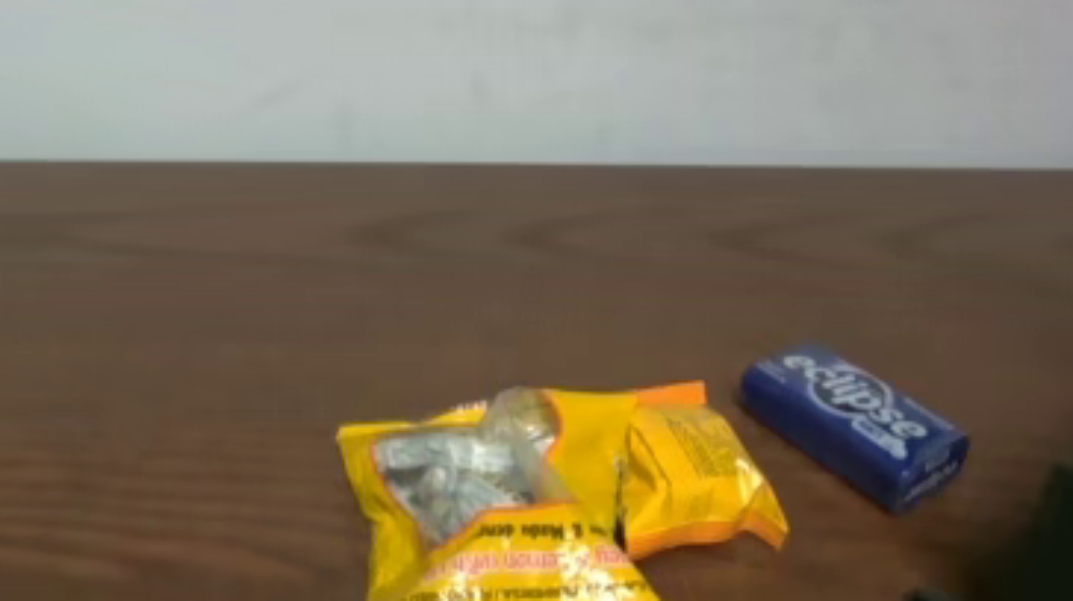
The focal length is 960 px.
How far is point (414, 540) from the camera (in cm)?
29.3
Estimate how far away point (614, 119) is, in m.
0.60
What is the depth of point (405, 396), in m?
0.40
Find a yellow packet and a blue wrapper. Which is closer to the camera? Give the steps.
Yellow packet: at (697, 490), depth ≈ 31.4 cm
Blue wrapper: at (859, 428), depth ≈ 34.7 cm
Depths: 31.4 < 34.7
Closer to the camera: yellow packet
